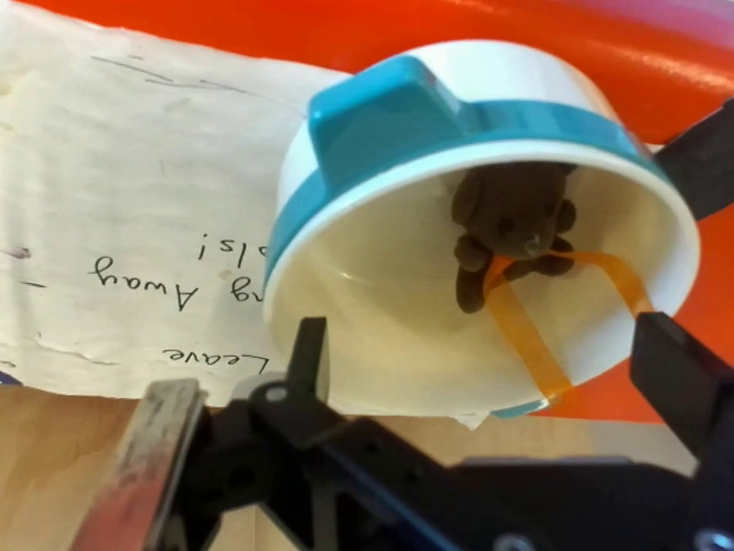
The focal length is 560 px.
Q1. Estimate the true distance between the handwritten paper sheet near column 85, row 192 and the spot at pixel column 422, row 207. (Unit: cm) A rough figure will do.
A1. Approximately 12 centimetres.

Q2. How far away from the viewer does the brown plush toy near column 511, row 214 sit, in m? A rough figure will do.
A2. I'd say 0.17 metres.

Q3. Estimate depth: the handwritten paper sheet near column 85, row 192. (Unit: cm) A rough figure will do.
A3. That's 20 centimetres.

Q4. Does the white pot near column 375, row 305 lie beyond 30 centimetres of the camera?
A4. No

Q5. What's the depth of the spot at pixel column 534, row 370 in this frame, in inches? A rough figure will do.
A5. Somewhere near 8 inches.

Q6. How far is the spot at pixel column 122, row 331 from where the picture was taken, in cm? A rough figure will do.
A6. Close to 26 centimetres.

